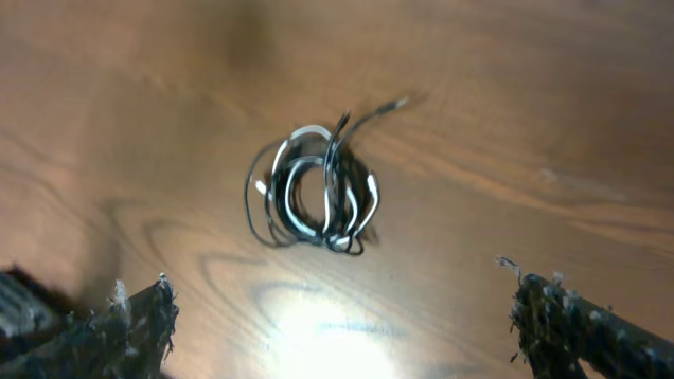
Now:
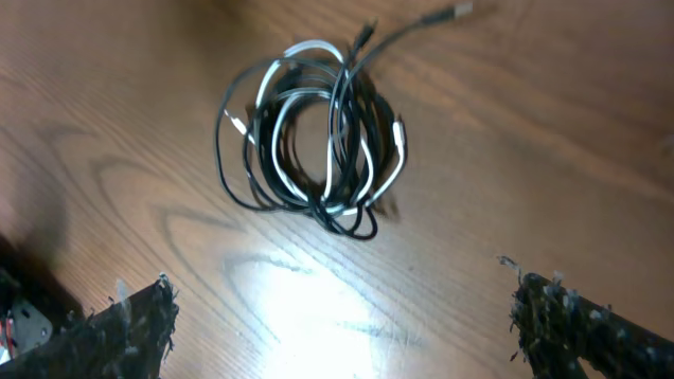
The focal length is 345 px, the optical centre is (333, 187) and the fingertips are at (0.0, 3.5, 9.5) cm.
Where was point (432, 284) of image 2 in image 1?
[408, 287]
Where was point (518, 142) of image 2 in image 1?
[452, 181]
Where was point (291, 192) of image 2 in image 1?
[301, 230]
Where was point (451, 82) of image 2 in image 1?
[404, 146]
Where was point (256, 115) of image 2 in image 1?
[273, 179]
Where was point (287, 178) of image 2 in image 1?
[298, 220]
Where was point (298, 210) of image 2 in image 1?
[305, 242]
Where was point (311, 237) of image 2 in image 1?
[316, 262]
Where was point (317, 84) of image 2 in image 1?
[314, 154]
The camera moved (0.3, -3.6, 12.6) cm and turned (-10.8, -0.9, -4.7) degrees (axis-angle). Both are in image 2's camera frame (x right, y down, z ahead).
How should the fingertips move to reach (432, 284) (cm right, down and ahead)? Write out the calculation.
Match in image 1: (408, 287)
Lens distortion: small
With the camera's turn undone = (408, 287) rotated by (10.8, 0.9, 4.7) degrees = (405, 225)
Shift in y = 225 − 284 = -59 px
Pixels from centre = 225 − 187 = 38 px
Depth = (focal length × move down − pixels from centre × move ahead) ÷ shift = (345 × (-3.6) − 38 × 12.6) ÷ (-59) = (-1242 − 478.8) ÷ (-59) = -1720.8 ÷ (-59) = 29.2 cm
Right of the camera = (x − centre x) × depth ÷ focal length = (432 − 333) × 29.2 ÷ 345 = 8.4 cm
Down from the camera = (y − centre y) × depth ÷ focal length = (284 − 187) × 29.2 ÷ 345 = 8.2 cm
Offset = (right, down, depth) − fingertips = (8.4, 8.2, 29.2) − (0.0, 3.5, 9.5) = (8.4, 4.7, 19.7) cm
Between the fingers? no
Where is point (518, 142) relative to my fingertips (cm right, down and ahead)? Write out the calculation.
Match in image 1: (452, 181)
Lens distortion: small
With the camera's turn undone = (452, 181) rotated by (10.8, 0.9, 4.7) degrees = (463, 125)
Shift in x = 463 − 518 = -55 px
Pixels from centre = 463 − 333 = 130 px
Depth = (focal length × move right − pixels from centre × move ahead) ÷ shift = (345 × 0.3 − 130 × 12.6) ÷ (-55) = (103.5 − 1638) ÷ (-55) = -1534.5 ÷ (-55) = 27.9 cm
Right of the camera = (x − centre x) × depth ÷ focal length = (518 − 333) × 27.9 ÷ 345 = 15.0 cm
Down from the camera = (y − centre y) × depth ÷ focal length = (142 − 187) × 27.9 ÷ 345 = -3.6 cm
Offset = (right, down, depth) − fingertips = (15.0, -3.6, 27.9) − (0.0, 3.5, 9.5) = (15.0, -7.1, 18.4) cm
Between the fingers? no
